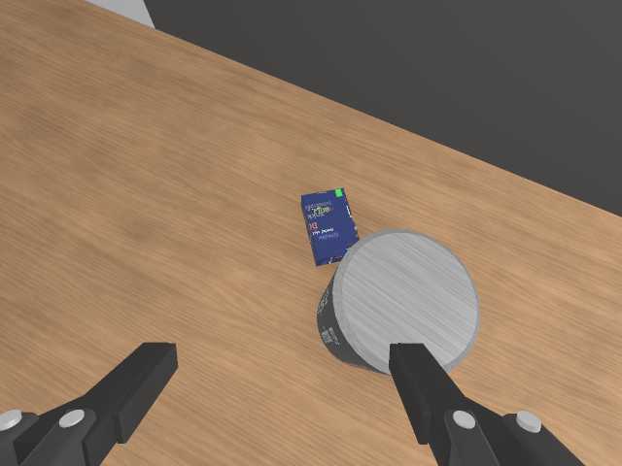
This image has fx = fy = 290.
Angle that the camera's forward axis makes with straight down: 23°
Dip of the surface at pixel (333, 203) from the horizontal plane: 0°
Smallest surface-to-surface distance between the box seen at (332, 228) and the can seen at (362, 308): 0.015 meters
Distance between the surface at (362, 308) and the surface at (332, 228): 0.119 meters
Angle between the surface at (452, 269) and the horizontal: 0°
